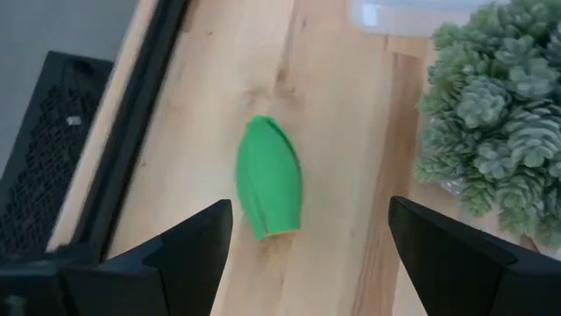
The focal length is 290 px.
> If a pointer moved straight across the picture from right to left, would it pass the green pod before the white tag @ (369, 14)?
no
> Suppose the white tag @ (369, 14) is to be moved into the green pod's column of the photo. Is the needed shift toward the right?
no
